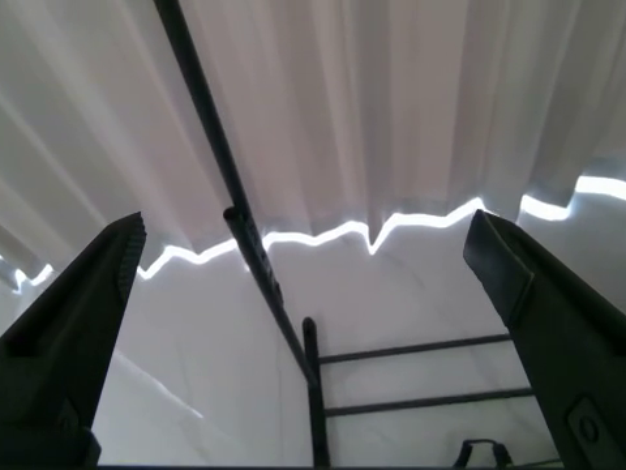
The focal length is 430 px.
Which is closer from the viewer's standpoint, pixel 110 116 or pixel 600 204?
pixel 110 116

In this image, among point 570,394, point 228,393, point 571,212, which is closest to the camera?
point 570,394

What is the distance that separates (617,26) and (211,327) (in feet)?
3.978

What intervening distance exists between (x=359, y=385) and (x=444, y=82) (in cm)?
77.2

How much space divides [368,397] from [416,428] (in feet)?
0.432

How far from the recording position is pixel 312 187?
124.2cm

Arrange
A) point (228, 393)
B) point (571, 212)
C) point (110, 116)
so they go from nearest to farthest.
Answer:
point (110, 116) → point (228, 393) → point (571, 212)

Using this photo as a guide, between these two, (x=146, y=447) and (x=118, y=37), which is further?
(x=146, y=447)

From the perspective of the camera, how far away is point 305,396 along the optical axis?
43.85 inches

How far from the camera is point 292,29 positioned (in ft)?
2.888

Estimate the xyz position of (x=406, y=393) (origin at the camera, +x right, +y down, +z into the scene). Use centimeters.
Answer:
(23.1, 40.2, 110.1)

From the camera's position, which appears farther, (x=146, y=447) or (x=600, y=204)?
(x=600, y=204)

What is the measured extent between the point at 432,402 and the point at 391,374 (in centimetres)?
11.6

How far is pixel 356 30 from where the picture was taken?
899 millimetres

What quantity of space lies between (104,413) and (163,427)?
0.590 feet

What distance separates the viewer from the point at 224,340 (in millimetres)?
1228

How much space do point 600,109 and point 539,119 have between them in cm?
15.3

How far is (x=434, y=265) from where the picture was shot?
4.257 feet

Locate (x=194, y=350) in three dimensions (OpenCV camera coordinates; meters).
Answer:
(-0.348, 0.339, 1.218)

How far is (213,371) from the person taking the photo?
3.866ft

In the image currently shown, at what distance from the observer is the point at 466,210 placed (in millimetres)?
1353

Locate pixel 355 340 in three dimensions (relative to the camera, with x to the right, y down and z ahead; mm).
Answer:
(112, 292, 1194)

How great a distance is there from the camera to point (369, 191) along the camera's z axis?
123.9cm
